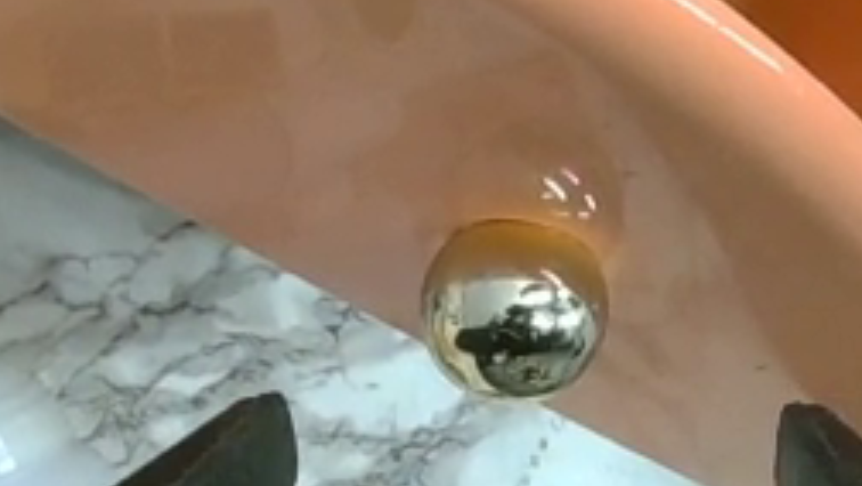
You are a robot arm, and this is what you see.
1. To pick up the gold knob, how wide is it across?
Something like 0.9 in.
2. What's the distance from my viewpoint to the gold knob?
Estimated at 6.2 in.
